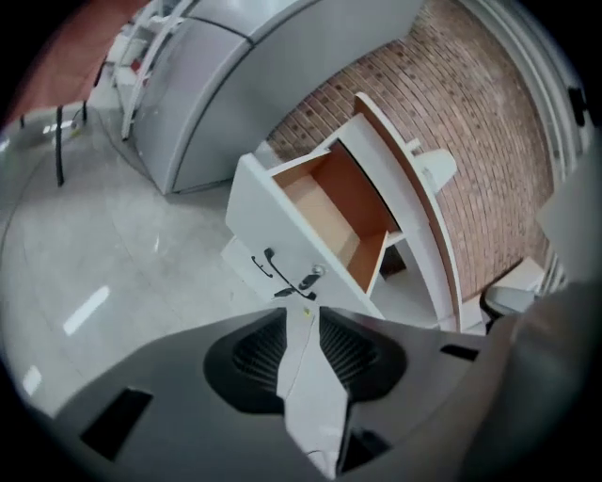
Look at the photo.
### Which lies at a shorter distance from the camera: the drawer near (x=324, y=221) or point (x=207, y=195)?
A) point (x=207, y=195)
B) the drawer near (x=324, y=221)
B) the drawer near (x=324, y=221)

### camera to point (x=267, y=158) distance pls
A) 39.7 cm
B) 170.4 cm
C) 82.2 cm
C) 82.2 cm

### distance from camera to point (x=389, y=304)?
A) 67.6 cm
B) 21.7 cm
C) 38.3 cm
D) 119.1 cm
A) 67.6 cm

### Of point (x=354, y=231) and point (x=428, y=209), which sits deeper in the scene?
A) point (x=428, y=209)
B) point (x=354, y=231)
B) point (x=354, y=231)

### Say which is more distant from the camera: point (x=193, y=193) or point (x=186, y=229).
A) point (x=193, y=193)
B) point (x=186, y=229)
A) point (x=193, y=193)

